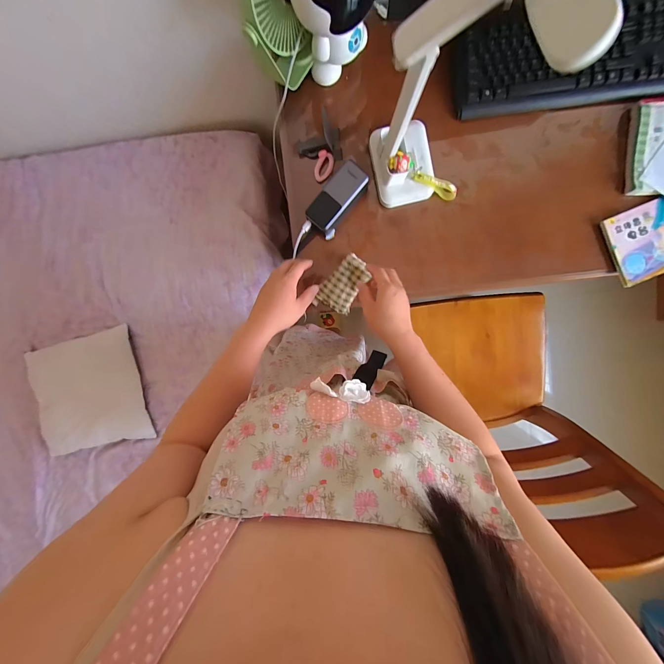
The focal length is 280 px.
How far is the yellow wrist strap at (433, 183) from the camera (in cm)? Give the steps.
Opposite edges: (411, 171), (455, 198)
Actual size ≈ 9.6 cm
Size in pixels = sqrt((455 - 411)^2 + (198 - 171)^2) = 52 px
Distance = focal length * actual size / size in pixels = 280 * 9.6 / 52 = 51.7 cm
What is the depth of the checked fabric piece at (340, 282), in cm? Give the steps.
Opposite edges: (360, 259), (328, 309)
Actual size ≈ 11.7 cm
Size in pixels = sqrt((360 - 328)^2 + (309 - 259)^2) = 59 px
Distance = focal length * actual size / size in pixels = 280 * 11.7 / 59 = 55.5 cm
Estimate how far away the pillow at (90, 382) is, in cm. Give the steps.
Opposite edges: (74, 339), (102, 446)
Actual size ≈ 35.3 cm
Size in pixels = sqrt((102 - 74)^2 + (446 - 339)^2) = 111 px
Distance = focal length * actual size / size in pixels = 280 * 35.3 / 111 = 89.0 cm
